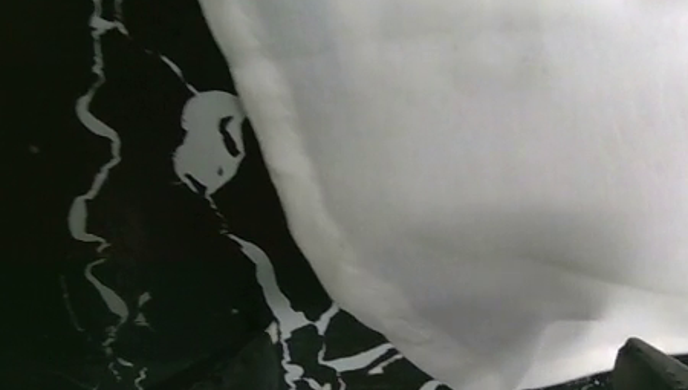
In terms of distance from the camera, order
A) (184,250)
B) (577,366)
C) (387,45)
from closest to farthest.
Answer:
(387,45)
(184,250)
(577,366)

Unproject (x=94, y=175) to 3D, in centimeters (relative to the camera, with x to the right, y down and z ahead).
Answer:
(-4.3, -0.3, 12.4)

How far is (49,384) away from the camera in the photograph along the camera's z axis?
0.154 m

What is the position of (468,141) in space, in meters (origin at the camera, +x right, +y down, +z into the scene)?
(0.023, -0.010, 0.123)

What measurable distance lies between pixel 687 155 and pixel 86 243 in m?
0.119

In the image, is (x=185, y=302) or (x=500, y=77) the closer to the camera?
(x=500, y=77)

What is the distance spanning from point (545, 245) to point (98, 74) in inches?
3.54

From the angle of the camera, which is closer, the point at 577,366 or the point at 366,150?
the point at 366,150

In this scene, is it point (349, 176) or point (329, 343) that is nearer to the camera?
point (349, 176)

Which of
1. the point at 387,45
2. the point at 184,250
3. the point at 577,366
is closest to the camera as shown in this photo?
the point at 387,45

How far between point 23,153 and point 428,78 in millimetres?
69

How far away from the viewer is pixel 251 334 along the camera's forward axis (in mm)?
148

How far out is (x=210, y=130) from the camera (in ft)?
0.395

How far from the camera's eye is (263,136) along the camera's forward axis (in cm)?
12.0

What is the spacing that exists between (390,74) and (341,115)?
1.1 cm

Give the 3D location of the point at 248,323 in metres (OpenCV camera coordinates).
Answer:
(-0.020, 0.028, 0.147)

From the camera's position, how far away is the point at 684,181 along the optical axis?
13.0cm

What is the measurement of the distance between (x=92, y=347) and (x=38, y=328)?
0.011 meters

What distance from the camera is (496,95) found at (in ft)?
0.387

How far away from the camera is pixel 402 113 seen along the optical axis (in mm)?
119

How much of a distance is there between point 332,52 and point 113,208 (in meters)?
0.050

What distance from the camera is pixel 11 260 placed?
0.440 ft

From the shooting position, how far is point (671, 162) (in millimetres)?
127
